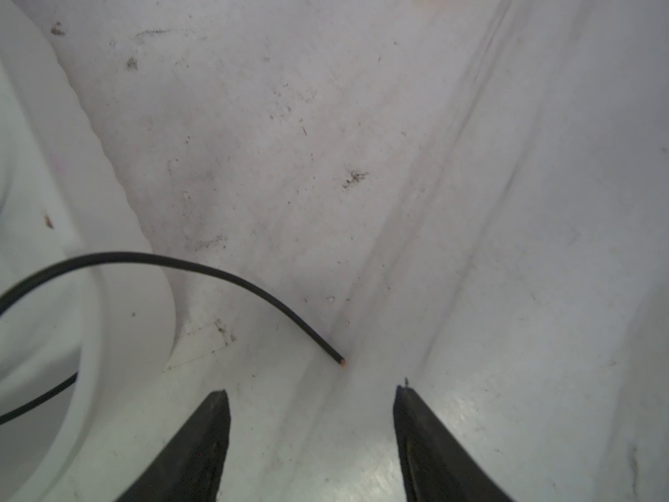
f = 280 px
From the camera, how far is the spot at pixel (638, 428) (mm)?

135 mm

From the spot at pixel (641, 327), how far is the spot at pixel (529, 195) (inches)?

2.8 in

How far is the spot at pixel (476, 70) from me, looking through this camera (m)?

0.154 m

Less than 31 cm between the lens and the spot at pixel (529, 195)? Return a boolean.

true

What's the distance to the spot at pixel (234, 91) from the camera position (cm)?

14.9 cm

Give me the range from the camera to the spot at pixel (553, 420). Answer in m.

0.135 m

